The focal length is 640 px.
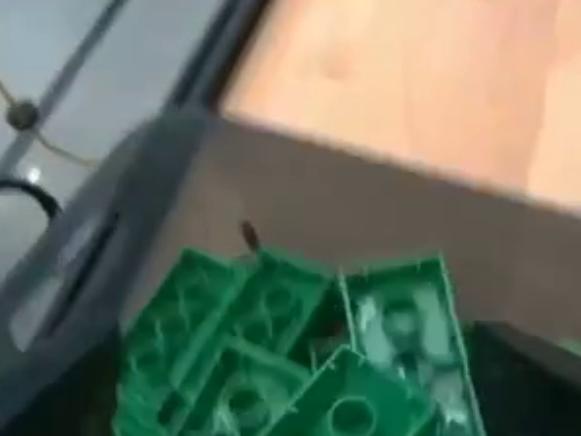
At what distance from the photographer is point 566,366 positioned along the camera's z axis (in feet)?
0.284

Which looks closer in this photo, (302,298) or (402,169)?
(302,298)

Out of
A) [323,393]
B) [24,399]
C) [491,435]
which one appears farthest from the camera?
[323,393]

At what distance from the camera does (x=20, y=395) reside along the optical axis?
70 millimetres

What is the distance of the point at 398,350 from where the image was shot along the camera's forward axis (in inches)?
7.55

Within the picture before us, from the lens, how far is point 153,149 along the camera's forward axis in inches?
11.95

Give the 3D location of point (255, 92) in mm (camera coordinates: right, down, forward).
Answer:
(-20, -67, 346)

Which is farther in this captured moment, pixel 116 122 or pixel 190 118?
pixel 116 122

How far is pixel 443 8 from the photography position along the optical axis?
1.144 ft

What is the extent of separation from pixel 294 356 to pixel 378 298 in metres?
0.033

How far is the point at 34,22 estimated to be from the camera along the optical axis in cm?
192.0

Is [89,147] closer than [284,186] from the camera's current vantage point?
No

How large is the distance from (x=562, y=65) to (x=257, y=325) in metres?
0.196

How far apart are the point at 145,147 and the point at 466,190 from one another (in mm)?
149

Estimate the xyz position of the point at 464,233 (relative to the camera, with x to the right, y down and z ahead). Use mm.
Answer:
(70, 7, 262)

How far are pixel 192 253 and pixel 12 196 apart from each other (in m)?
1.372

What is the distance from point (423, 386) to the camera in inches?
7.24

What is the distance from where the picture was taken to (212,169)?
1.005ft

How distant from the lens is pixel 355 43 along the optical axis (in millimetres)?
349

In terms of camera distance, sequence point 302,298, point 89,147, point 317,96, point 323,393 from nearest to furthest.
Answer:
point 323,393 < point 302,298 < point 317,96 < point 89,147

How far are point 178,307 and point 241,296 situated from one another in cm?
2.6

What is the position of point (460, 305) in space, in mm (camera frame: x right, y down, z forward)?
(63, 33, 241)

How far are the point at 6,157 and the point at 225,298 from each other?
5.018 ft
